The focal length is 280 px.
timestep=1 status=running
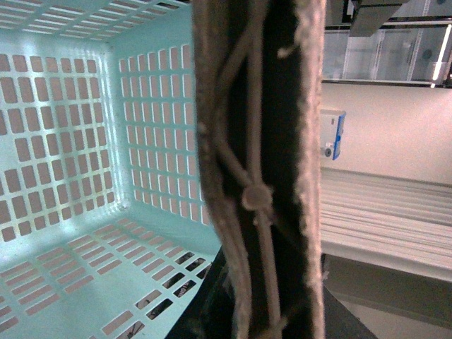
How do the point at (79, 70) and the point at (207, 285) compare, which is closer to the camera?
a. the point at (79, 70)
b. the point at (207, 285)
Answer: b. the point at (207, 285)
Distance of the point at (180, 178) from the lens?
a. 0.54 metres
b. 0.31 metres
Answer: b. 0.31 metres
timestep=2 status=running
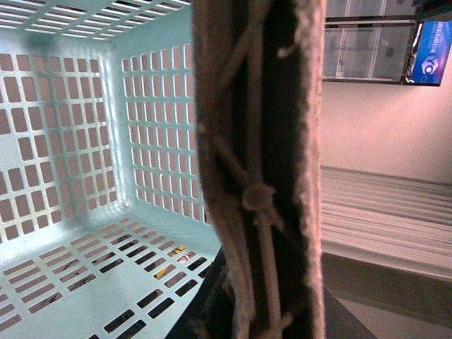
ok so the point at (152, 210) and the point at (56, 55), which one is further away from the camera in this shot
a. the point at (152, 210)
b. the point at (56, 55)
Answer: a. the point at (152, 210)
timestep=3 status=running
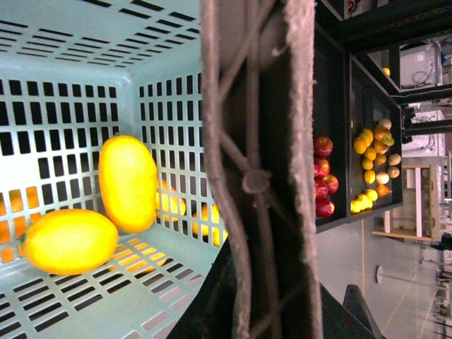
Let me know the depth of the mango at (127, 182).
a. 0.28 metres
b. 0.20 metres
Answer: a. 0.28 metres
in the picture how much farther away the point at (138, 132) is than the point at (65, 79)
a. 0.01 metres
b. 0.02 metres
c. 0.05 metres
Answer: c. 0.05 metres
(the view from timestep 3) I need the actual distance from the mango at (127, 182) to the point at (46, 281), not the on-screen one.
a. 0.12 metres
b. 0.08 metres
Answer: a. 0.12 metres
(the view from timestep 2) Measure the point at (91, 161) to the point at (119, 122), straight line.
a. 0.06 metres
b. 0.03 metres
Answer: a. 0.06 metres
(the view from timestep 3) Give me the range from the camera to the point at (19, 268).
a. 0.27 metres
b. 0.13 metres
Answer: a. 0.27 metres
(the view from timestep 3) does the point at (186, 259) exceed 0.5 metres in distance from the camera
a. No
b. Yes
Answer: a. No
